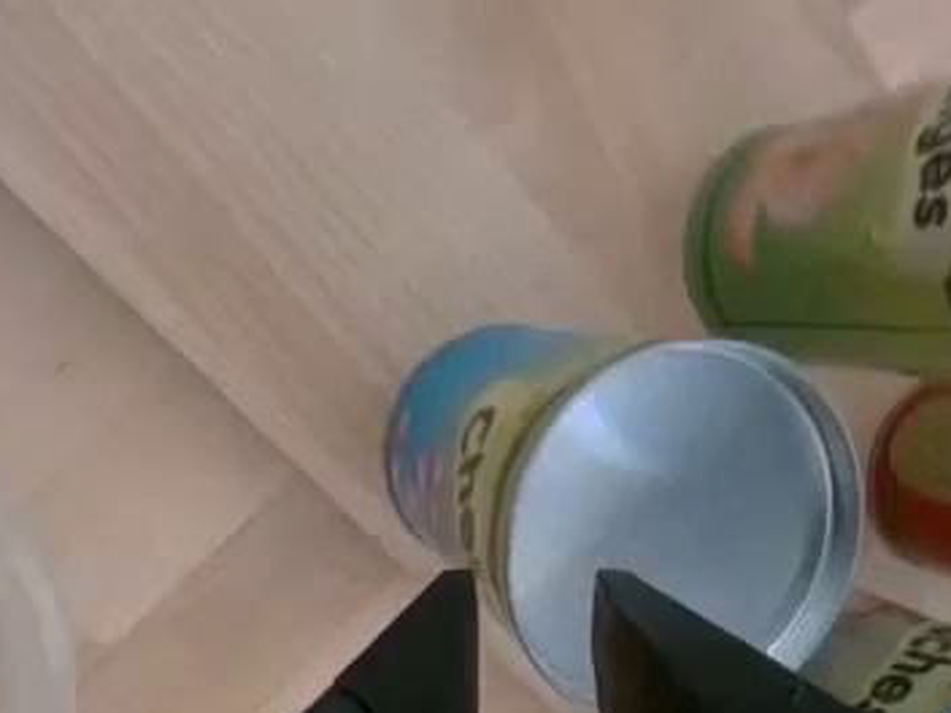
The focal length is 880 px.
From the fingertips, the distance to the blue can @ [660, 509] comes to 5.0 cm.
